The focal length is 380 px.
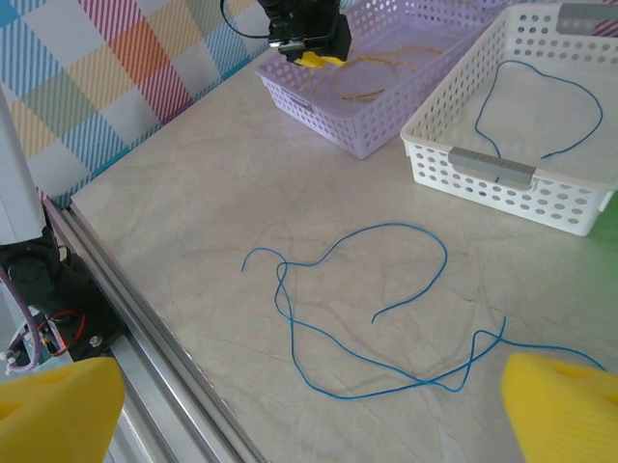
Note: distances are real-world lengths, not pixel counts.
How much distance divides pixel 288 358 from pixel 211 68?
692mm

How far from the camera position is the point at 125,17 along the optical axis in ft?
2.226

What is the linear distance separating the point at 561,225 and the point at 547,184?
0.208 ft

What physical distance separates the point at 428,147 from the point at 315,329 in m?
0.225

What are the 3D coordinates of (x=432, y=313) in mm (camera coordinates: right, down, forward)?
(126, 79, 373)

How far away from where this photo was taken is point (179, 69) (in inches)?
30.97

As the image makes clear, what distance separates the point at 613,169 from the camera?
0.405 meters

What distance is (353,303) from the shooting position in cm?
40.4

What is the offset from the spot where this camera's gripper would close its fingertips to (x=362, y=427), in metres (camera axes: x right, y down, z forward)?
(0.049, 0.135, 0.236)

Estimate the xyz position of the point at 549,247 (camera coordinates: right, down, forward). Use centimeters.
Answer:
(24.6, 1.5, 37.8)

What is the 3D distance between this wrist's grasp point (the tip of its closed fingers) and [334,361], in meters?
0.295

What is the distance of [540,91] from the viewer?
510 millimetres

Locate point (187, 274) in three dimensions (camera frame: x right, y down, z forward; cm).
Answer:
(-15.3, 5.5, 49.8)

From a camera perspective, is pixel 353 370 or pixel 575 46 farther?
pixel 575 46

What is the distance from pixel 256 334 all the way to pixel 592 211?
347 millimetres

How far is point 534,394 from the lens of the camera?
3.20 inches

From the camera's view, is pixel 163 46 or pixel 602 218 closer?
pixel 602 218

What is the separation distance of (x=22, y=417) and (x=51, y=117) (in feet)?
2.500

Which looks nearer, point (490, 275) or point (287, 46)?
point (490, 275)

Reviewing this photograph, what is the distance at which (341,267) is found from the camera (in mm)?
436

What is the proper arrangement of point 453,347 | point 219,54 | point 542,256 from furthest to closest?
point 219,54 > point 542,256 > point 453,347

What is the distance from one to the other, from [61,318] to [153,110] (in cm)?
47.8

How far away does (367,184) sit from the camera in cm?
50.2

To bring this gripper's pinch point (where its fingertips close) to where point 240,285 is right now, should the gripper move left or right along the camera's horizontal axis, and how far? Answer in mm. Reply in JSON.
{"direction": "left", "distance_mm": 79}

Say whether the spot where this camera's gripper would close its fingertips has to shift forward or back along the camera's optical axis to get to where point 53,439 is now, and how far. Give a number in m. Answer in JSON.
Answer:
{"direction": "back", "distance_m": 0.022}

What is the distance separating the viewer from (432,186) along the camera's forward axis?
462 mm

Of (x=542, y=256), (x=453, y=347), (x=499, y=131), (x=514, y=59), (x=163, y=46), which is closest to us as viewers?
(x=453, y=347)
